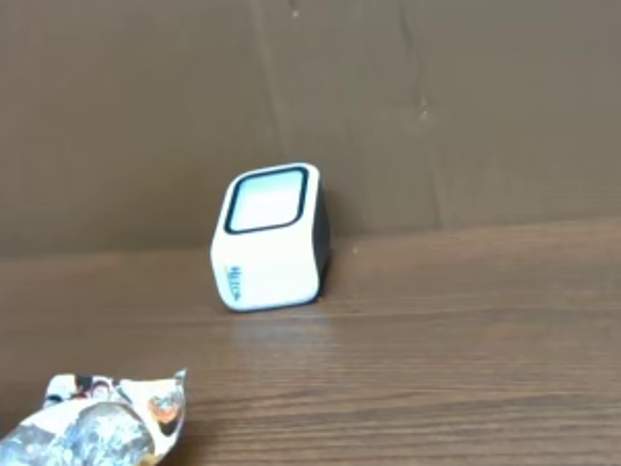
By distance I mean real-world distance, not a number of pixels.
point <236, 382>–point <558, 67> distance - 36.7 centimeters.
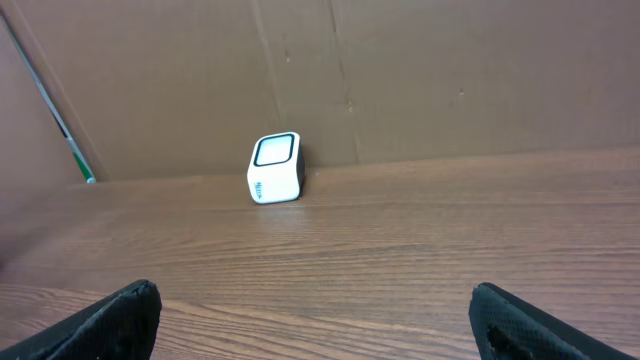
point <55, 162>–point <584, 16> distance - 129.4 centimeters.
